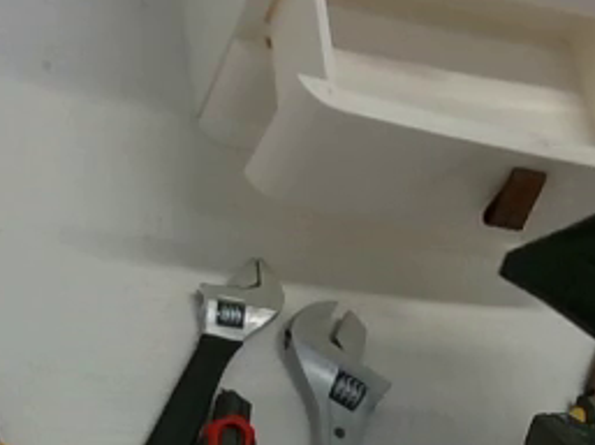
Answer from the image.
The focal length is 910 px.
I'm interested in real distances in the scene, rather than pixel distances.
<question>Distance of the spot at pixel 195,61 relative to the spot at pixel 529,388?</question>
<answer>Approximately 29.8 cm.</answer>
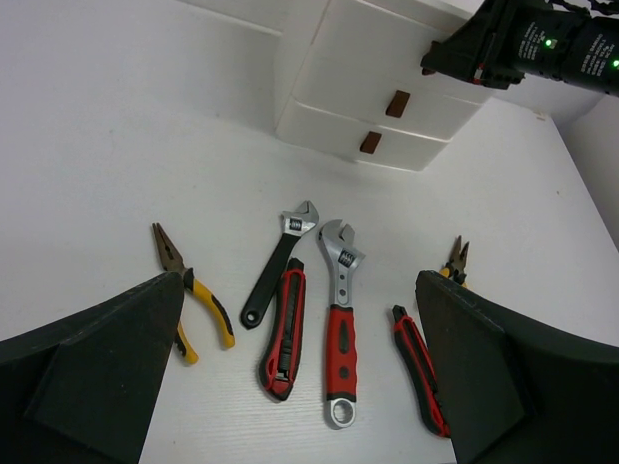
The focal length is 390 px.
<question>Distance of the spot at pixel 202,410 relative to the spot at pixel 432,353?</question>
<answer>Approximately 30.7 cm.</answer>
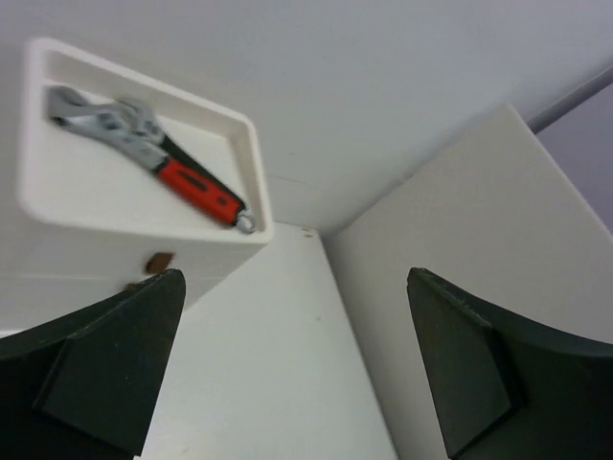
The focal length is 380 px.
<question>Distance of the spot at pixel 394,84 relative to the spot at pixel 208,89?</question>
<answer>Approximately 30.6 cm.</answer>
